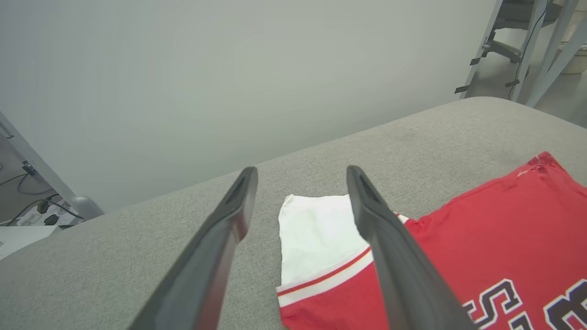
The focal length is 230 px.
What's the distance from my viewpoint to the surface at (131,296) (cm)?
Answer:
20.9 cm
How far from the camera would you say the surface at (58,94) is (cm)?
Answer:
36.5 cm
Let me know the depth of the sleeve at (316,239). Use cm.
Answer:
24.1 cm
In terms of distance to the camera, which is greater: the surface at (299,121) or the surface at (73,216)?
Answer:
the surface at (73,216)
